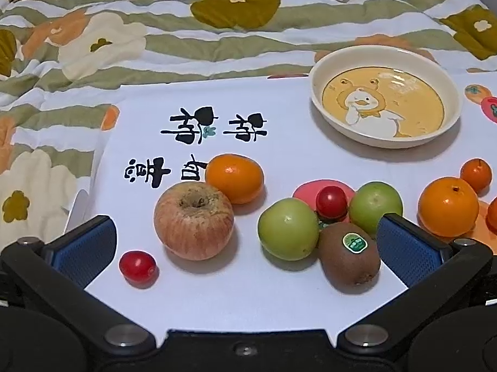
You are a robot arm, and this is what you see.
(1) Suppose a robot must pull the small red tomato at pixel [138, 267], not push it, so it lines up with the image centre. Which side of the small red tomato at pixel [138, 267] should the gripper hold, left or right?
A. left B. right
Solution: B
(2) If the robot turned its wrist camera as little as possible so that the small red tomato at pixel [138, 267] just slipped out of view, would it turn left or right?
A. right B. left
Solution: A
